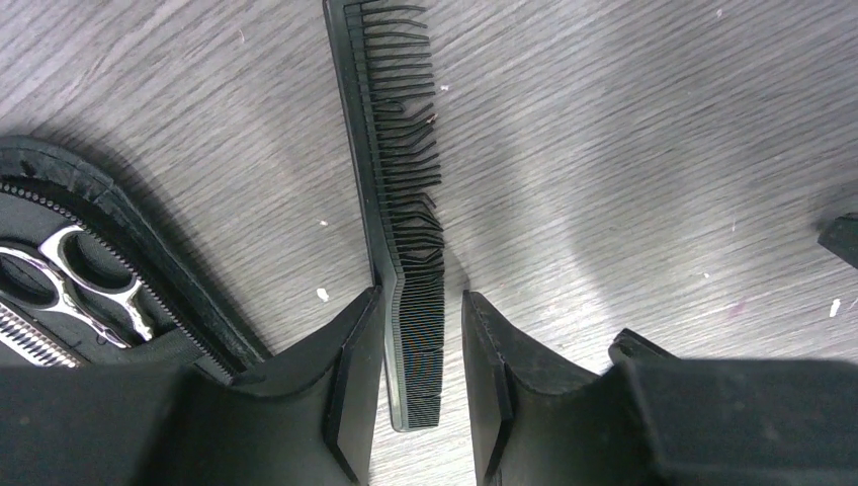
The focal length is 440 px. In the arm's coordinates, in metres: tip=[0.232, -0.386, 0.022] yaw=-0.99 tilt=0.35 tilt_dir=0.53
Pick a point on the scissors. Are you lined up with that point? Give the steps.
Scissors: pixel (49, 262)
Where the gripper would land: (419, 291)
Gap right in the image: about -0.114 m
Gap up in the image: about 0.019 m
Image right, in the arm's axes = (cos(yaw), sin(yaw)) = (cos(-0.99), sin(-0.99)) = (0.549, -0.836)
Image up, in the arm's axes = (-sin(yaw), cos(yaw)) = (0.836, 0.549)
Move = gap right * image right + gap up * image up = -0.114 * (0.549, -0.836) + 0.019 * (0.836, 0.549) = (-0.047, 0.106) m
New position = tip + move = (0.232, -0.386) + (-0.047, 0.106) = (0.185, -0.280) m
Length of the move = sqrt((-0.047)^2 + 0.106^2) = 0.116 m
Lined up (within 0.02 m)? 0.116 >= 0.02, so no
